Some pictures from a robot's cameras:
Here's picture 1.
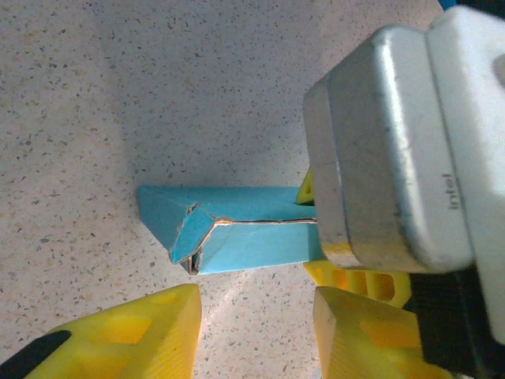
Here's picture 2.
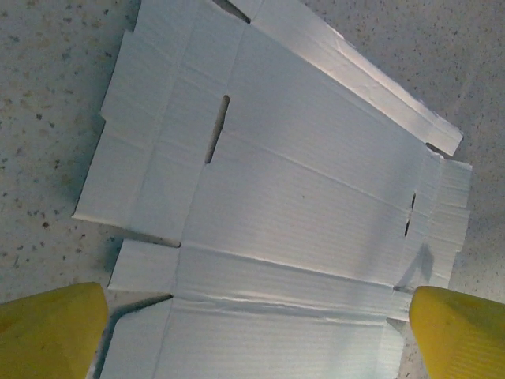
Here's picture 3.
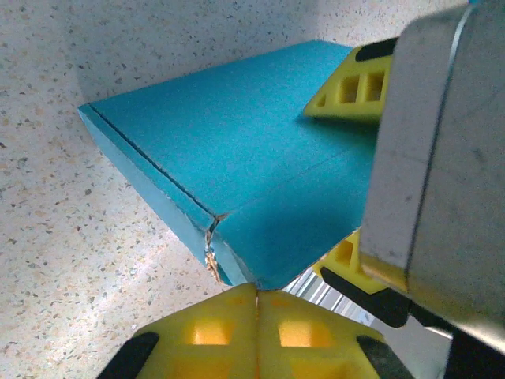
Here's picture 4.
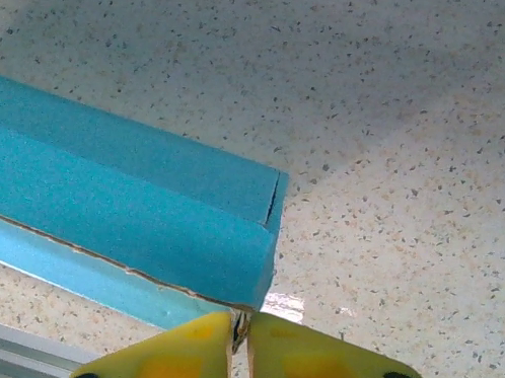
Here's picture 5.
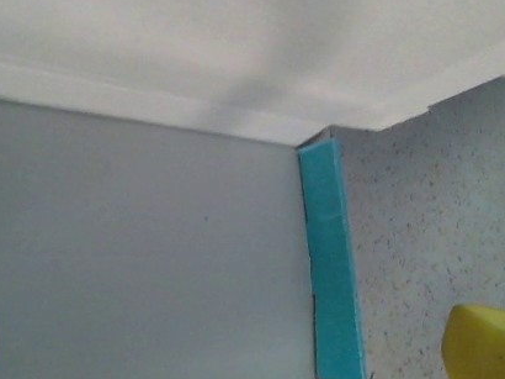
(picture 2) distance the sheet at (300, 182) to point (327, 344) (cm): 12.1
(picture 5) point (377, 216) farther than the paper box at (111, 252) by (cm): 11.2
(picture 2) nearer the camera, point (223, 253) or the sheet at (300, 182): point (223, 253)
